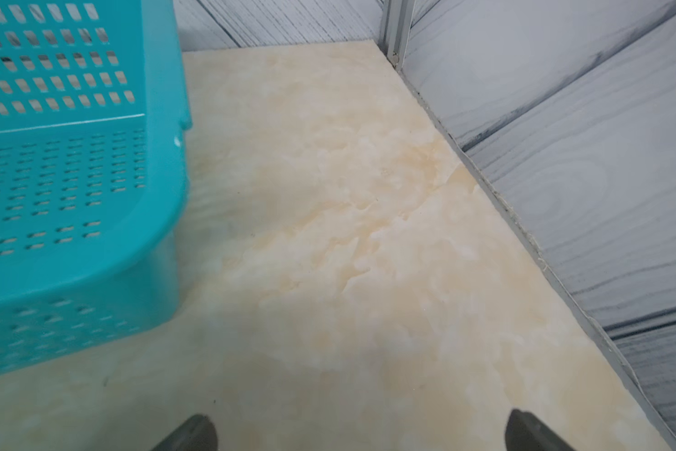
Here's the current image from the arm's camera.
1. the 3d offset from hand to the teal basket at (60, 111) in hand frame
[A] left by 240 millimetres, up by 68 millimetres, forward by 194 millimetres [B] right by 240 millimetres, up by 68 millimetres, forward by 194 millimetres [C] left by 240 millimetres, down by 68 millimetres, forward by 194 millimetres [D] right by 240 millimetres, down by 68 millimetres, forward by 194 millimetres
[A] left by 240 millimetres, up by 68 millimetres, forward by 194 millimetres
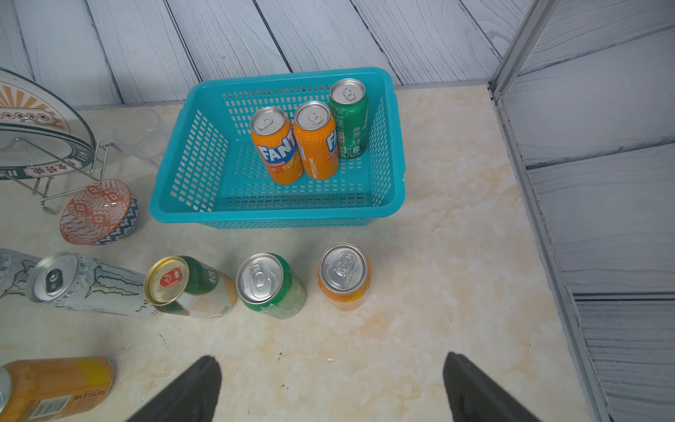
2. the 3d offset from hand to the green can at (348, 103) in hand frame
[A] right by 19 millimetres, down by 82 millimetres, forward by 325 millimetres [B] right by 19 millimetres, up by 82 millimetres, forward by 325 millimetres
[B] right by 19 millimetres, up by 82 millimetres, forward by 325 millimetres
